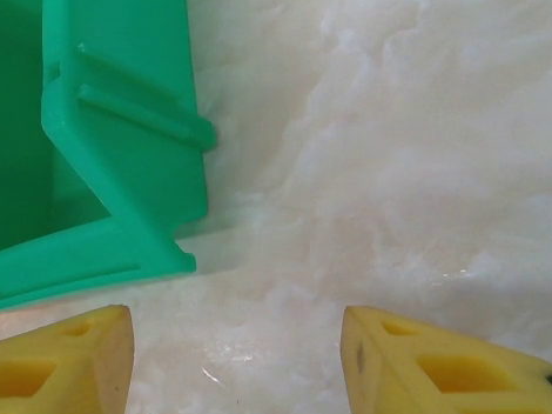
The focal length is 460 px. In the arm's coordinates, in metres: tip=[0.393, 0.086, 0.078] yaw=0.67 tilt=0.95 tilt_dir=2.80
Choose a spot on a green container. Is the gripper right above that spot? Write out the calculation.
Green container: pixel (24, 104)
Spot straight below the gripper: (363, 319)
Error right in the image: about -0.169 m
Error up in the image: about 0.109 m
Image right, in the arm's axes = (cos(yaw), sin(yaw)) = (cos(0.67), sin(0.67)) = (0.784, 0.621)
Image up, in the arm's axes = (-sin(yaw), cos(yaw)) = (-0.621, 0.784)
Move = error right * image right + error up * image up = -0.169 * (0.784, 0.621) + 0.109 * (-0.621, 0.784) = (-0.200, -0.019) m
New position = tip + move = (0.393, 0.086) + (-0.200, -0.019) = (0.193, 0.067) m
Distance to move = sqrt((-0.200)^2 + (-0.019)^2) = 0.201 m
Lined up (within 0.02 m)? 0.201 >= 0.02, so no
